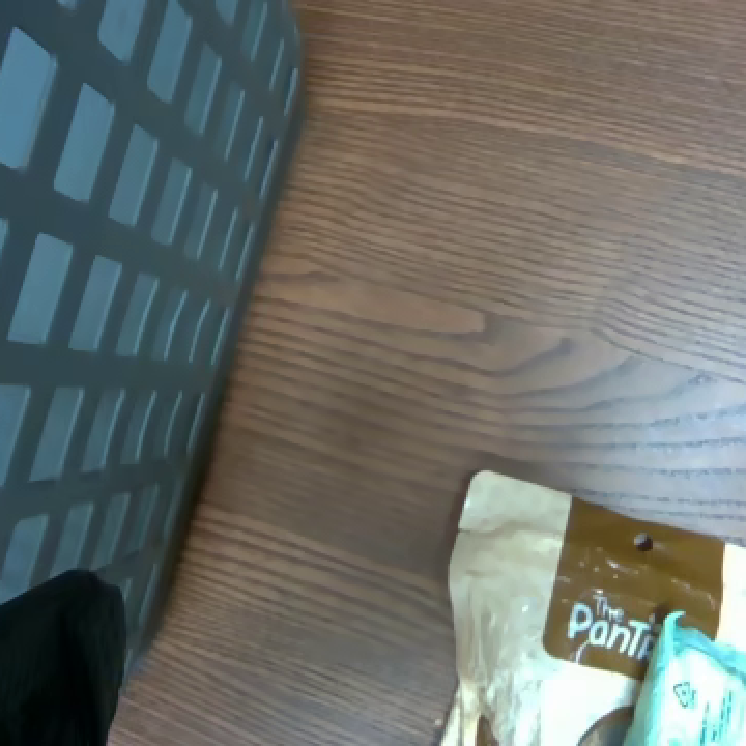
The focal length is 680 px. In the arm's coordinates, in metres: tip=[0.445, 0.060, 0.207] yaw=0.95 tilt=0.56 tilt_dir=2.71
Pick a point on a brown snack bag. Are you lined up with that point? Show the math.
Brown snack bag: at (572, 572)
Going straight down, the gripper lands at: (489, 495)
Error right in the image ≈ 0.035 m
Error up in the image ≈ -0.029 m
Image right, in the arm's axes = (cos(yaw), sin(yaw)) = (cos(0.95), sin(0.95)) = (0.582, 0.813)
Image up, in the arm's axes = (-sin(yaw), cos(yaw)) = (-0.813, 0.582)
Move = error right × image right + error up × image up = 0.035 × (0.582, 0.813) + (-0.029) × (-0.813, 0.582) = (0.044, 0.012) m
Target = tip + move = (0.445, 0.060) + (0.044, 0.012) = (0.489, 0.072) m
Length of the move = √(0.044² + 0.012²) = 0.046 m
Lined up (within 0.02 m)? 0.046 ≥ 0.02, so no
